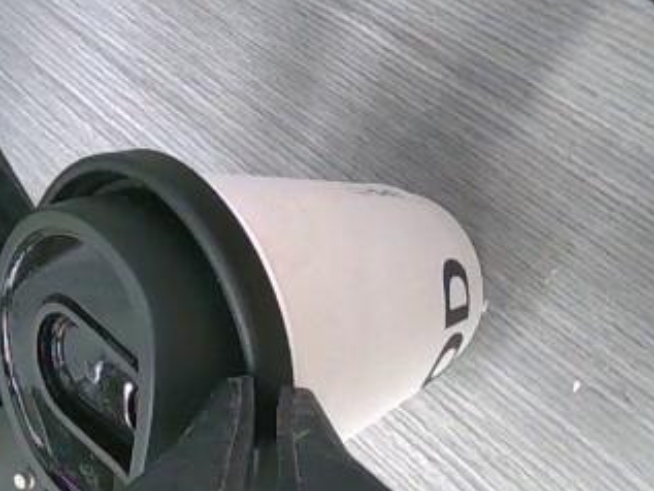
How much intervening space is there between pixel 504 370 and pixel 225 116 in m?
0.136

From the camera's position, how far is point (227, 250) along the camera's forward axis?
148 mm

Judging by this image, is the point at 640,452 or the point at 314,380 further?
the point at 640,452

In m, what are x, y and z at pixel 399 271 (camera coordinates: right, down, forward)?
(0.017, 0.007, 0.198)

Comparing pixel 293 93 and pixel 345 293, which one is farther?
pixel 293 93

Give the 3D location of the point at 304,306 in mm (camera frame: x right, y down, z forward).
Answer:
(-5, 12, 161)

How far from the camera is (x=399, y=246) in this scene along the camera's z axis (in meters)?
0.203

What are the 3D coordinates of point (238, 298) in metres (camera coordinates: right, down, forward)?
(-0.016, 0.010, 0.146)

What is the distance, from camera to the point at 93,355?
0.162m

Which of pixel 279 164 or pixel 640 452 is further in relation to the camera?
pixel 279 164

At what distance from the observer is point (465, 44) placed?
9.49 inches

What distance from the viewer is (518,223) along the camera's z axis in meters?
0.236

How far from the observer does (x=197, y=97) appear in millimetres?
307

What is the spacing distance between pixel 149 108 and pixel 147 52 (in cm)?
2.1

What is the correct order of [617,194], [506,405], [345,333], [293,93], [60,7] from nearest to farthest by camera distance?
[345,333] → [617,194] → [506,405] → [293,93] → [60,7]

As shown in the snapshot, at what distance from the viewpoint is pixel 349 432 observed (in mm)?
183

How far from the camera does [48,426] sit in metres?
0.172

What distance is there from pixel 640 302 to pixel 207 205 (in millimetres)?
126

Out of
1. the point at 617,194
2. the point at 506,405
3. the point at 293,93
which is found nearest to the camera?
the point at 617,194

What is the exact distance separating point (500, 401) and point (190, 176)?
0.132 meters

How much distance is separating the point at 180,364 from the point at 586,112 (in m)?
0.136

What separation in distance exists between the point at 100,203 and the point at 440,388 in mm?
139

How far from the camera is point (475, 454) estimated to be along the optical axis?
253mm
